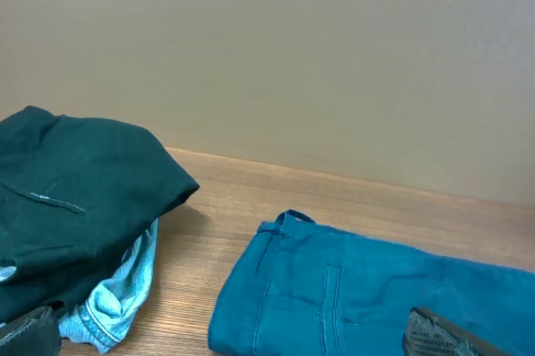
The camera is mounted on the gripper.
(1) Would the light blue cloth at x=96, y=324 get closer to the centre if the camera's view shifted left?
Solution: yes
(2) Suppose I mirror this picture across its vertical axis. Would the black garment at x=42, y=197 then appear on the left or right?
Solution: right
